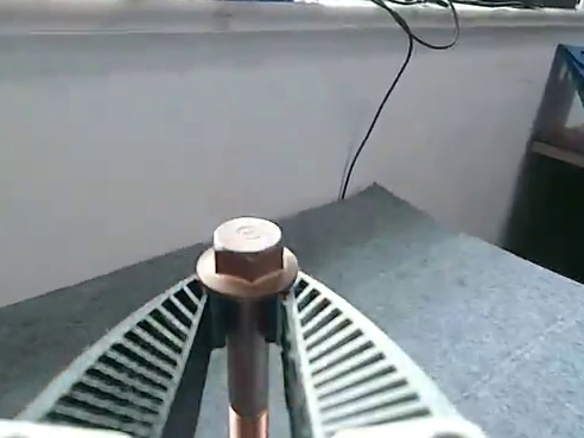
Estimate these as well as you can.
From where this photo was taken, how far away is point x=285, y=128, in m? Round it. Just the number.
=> 0.63
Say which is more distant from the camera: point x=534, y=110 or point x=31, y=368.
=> point x=534, y=110
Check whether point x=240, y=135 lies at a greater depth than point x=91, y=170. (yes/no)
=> Yes.
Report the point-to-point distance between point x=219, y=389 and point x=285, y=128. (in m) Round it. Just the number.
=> 0.33
